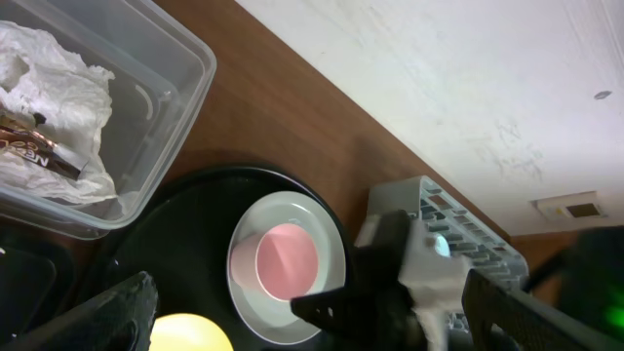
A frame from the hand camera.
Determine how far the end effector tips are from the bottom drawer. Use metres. bottom drawer not found
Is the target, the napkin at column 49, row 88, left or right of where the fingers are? left
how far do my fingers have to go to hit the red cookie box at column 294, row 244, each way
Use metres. not in this picture
